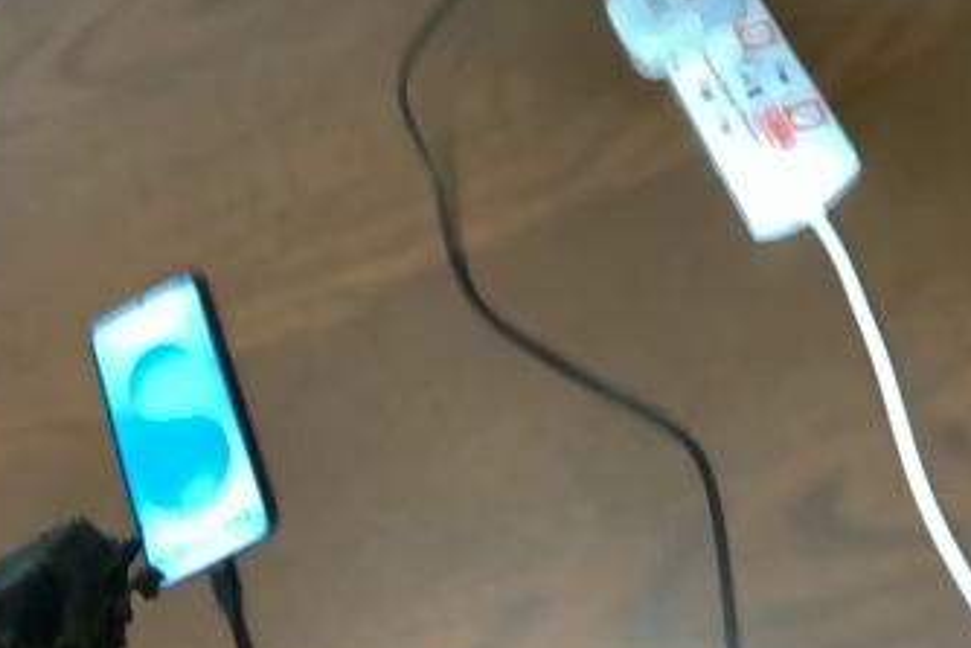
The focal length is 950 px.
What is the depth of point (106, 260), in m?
0.57
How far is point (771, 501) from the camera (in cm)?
44.8
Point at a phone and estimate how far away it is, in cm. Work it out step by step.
Pixel: (193, 466)
Edge pixels: (139, 297), (219, 558)
Size in the image = sqrt((219 - 139)^2 + (558 - 297)^2) = 273 px
True size: about 15.9 cm
Depth = focal length * true size / size in the image = 950 * 15.9 / 273 = 55.3 cm
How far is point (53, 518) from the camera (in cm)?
52.5
